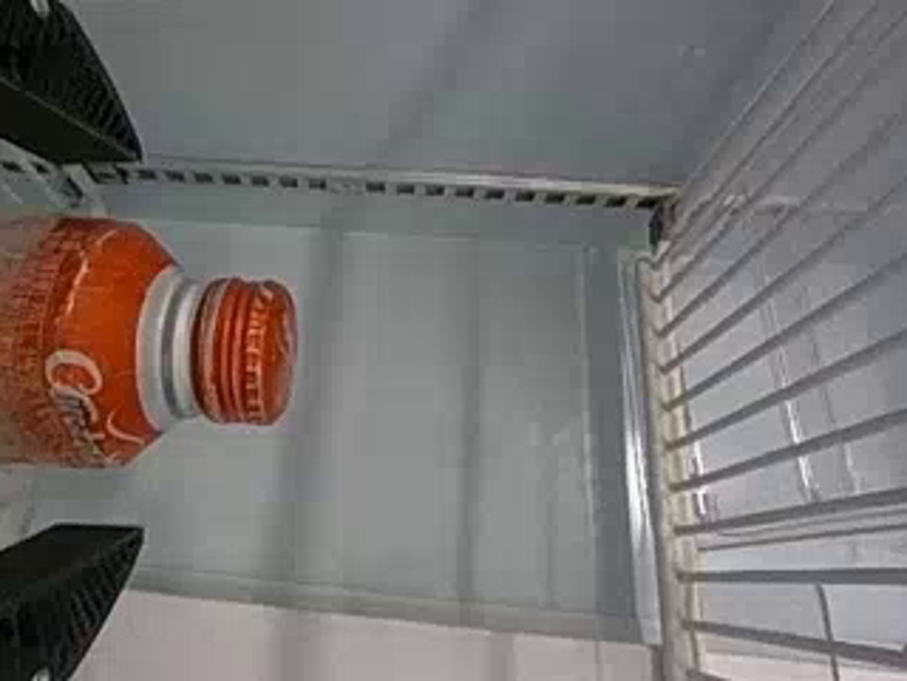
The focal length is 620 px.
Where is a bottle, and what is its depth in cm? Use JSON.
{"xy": [43, 344], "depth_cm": 13.4}
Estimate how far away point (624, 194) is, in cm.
28.1
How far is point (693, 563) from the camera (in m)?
0.23
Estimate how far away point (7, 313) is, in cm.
13.5
